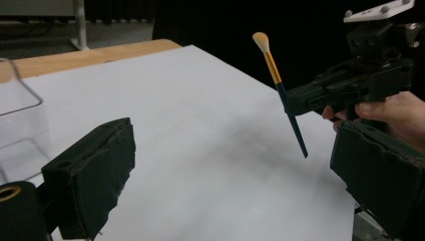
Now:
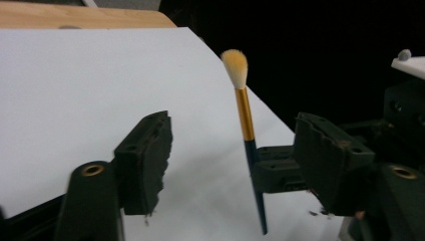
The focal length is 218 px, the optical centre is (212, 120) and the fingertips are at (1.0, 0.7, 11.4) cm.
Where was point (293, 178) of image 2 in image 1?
[312, 98]
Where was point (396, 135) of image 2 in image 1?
[363, 59]
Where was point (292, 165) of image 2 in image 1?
[309, 90]
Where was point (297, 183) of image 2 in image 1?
[316, 100]
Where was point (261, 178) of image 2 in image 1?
[292, 106]
